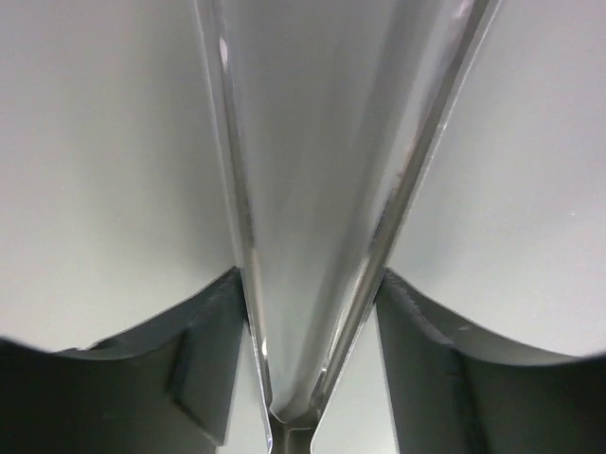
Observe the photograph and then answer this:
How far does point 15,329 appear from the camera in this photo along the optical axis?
0.561 feet

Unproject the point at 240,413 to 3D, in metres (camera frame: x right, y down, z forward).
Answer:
(-0.036, 0.100, 0.198)

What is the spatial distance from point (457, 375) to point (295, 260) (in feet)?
0.29

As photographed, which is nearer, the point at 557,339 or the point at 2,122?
the point at 2,122

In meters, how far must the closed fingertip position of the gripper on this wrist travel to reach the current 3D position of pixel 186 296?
0.06

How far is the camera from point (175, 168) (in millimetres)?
130

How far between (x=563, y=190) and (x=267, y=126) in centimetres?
10.8

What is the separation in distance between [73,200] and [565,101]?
0.17 meters

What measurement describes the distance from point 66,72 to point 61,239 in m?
0.07

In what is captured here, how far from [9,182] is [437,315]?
0.15m

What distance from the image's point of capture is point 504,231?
14.0cm

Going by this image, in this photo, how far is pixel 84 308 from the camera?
0.16 m

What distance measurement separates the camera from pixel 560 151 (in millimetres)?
125

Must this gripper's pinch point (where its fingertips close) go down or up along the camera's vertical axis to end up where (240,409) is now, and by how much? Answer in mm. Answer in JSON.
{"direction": "down", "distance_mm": 78}

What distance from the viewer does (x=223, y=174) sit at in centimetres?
13.0

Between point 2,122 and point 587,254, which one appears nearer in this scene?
point 2,122

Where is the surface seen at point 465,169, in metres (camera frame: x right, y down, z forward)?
(0.055, -0.020, 0.129)

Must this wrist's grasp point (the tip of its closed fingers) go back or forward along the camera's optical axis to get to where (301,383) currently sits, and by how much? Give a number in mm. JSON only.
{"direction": "forward", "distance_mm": 34}

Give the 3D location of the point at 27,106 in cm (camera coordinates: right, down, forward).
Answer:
(-9.3, -4.0, 12.2)

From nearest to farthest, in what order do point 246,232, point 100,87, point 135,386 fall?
1. point 135,386
2. point 100,87
3. point 246,232

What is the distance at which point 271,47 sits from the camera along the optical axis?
111 mm

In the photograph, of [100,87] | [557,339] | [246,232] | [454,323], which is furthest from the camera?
[557,339]

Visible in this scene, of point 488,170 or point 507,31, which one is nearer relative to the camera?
point 507,31

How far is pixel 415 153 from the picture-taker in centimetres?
12.6

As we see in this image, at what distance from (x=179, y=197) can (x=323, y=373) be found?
0.11 metres

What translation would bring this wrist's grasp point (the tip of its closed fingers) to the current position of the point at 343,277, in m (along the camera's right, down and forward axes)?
(0.013, 0.001, 0.002)

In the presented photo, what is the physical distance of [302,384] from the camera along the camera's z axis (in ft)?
0.60
